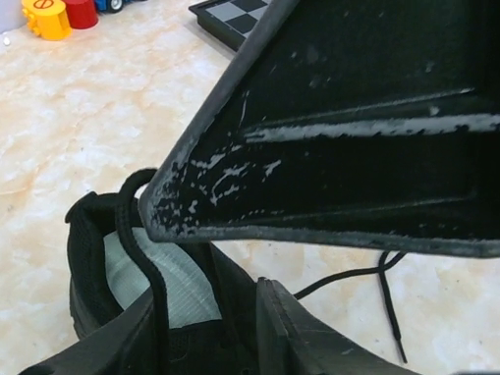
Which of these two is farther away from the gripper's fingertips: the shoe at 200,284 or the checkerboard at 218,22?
The checkerboard.
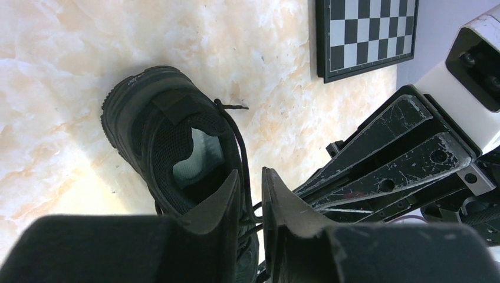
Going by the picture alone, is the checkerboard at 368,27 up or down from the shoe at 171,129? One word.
Up.
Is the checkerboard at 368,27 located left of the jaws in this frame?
No.
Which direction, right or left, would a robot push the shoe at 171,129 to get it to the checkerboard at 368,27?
Right.
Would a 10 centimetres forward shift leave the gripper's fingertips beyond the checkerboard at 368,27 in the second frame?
No.
